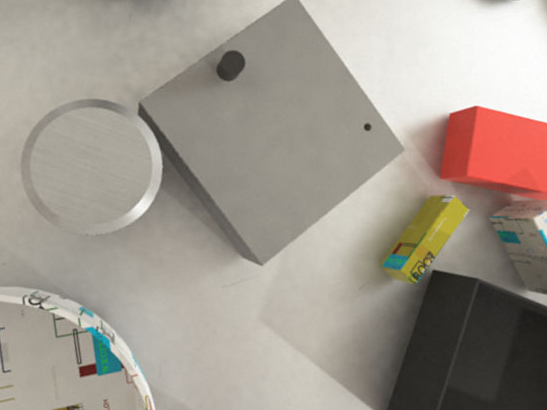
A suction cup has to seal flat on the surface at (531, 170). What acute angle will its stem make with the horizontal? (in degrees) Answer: 90°
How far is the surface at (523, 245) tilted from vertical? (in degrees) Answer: 0°
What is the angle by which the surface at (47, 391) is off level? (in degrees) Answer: 0°
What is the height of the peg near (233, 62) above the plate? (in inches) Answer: 0.7 in
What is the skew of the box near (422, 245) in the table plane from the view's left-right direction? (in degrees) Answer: 51°
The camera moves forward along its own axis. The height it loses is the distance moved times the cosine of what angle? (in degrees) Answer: 14°
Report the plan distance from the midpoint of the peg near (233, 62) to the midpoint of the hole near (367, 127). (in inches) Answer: 3.4 in
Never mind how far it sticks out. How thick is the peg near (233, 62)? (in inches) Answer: 0.5 in
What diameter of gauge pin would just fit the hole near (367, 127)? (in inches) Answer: 0.2 in
